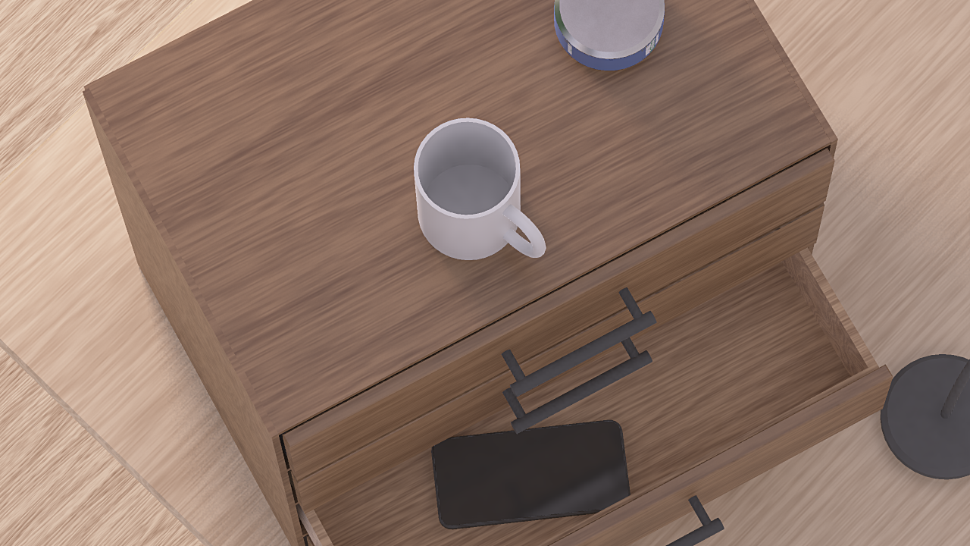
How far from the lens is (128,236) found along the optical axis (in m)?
3.480

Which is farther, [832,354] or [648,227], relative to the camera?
[832,354]

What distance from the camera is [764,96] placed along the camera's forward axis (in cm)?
303.8

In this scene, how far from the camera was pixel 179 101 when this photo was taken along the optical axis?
9.980 ft

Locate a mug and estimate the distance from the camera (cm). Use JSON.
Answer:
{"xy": [471, 192], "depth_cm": 301.3}

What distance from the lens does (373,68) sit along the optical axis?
120.01 inches

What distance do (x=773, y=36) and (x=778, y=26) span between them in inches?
19.00

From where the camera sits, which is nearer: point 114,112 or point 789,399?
point 114,112

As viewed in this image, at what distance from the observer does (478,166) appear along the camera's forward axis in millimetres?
3019

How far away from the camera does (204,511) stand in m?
3.405

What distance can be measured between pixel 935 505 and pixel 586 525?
38.1cm

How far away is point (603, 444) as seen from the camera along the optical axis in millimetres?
3287

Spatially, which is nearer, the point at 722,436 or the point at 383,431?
the point at 383,431

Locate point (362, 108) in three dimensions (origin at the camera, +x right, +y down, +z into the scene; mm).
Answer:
(-94, -127, 3039)

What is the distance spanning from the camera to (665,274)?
121.18 inches

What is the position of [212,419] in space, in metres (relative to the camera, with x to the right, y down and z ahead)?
(-0.237, 0.128, 3.429)

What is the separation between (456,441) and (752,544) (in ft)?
0.949

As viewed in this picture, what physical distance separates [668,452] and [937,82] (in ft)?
1.519
